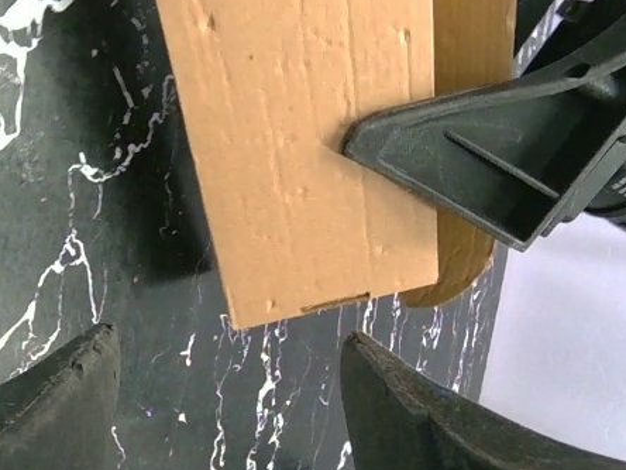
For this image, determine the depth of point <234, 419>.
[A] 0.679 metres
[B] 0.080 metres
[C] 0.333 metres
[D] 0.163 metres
C

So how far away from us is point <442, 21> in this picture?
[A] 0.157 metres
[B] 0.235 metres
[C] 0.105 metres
B

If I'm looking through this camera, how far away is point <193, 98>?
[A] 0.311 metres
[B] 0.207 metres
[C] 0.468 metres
B

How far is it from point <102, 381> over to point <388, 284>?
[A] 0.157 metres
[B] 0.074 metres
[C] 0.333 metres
A

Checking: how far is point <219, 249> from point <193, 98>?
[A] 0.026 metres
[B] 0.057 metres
B

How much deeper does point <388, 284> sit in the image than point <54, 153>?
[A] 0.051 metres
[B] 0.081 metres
A

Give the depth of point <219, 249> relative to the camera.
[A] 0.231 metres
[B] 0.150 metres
A

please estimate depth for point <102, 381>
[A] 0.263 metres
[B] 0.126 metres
B

